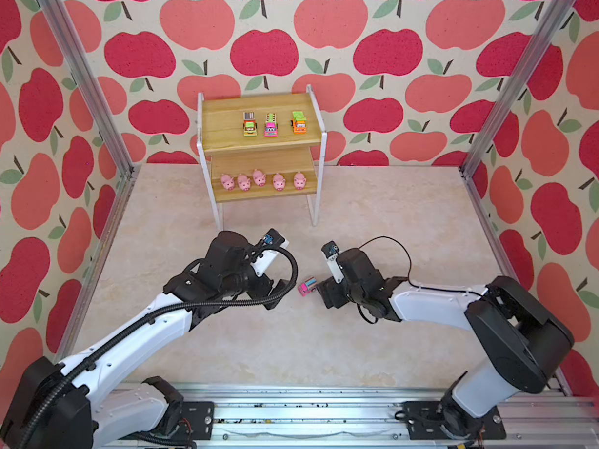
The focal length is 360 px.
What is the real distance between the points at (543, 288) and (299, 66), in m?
0.881
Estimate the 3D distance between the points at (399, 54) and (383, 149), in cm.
33.9
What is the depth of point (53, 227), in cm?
87.6
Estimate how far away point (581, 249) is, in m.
0.800
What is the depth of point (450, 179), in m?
1.206
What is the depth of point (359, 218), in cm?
110.3
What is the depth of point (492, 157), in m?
1.144
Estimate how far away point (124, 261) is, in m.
1.012
